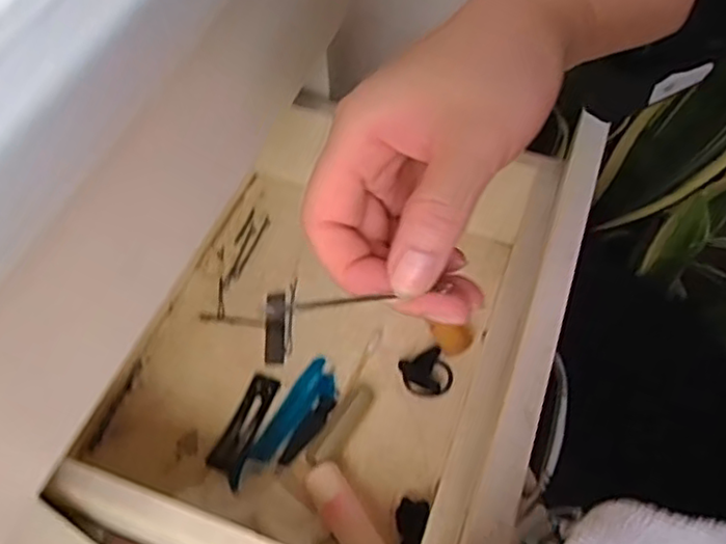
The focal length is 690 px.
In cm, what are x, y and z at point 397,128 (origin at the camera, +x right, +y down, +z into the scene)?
(1.2, -5.0, 23.8)

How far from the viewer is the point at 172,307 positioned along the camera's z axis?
0.46 meters

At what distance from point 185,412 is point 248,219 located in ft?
0.50

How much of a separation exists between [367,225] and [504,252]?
260mm

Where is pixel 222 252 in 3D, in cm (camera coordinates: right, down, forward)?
(-10.0, -1.4, 48.8)

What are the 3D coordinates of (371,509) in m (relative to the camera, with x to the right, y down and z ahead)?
(0.005, 0.134, 0.388)

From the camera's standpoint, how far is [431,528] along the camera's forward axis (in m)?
0.32

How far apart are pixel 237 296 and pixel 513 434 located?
0.25 m

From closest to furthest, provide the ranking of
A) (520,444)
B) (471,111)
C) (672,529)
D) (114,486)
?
(672,529) → (471,111) → (520,444) → (114,486)

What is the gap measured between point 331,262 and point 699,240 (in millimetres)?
478

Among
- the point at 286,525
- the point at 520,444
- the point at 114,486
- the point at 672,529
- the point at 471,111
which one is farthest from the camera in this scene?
the point at 286,525

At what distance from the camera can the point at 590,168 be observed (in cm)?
33.0

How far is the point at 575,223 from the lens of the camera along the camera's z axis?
0.33 meters

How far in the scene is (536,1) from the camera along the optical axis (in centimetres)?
24.3

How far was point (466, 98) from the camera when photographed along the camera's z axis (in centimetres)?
23.6

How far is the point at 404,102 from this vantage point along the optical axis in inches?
9.29

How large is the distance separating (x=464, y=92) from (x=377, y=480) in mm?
248

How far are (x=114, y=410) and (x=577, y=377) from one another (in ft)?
1.08

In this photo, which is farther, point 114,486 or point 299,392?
point 299,392

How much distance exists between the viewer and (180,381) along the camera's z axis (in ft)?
1.43

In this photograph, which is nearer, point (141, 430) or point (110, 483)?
point (110, 483)

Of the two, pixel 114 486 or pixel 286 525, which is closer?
pixel 114 486

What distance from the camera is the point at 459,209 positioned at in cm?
22.9
